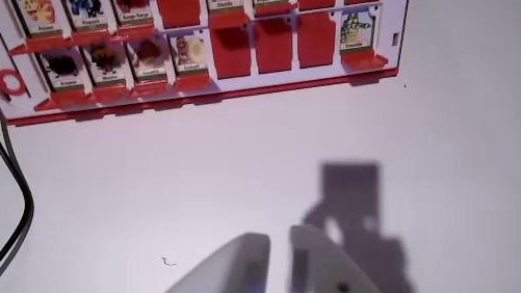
- width of the seventh: 2.7 cm
- depth at the white table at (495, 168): 28.1 cm
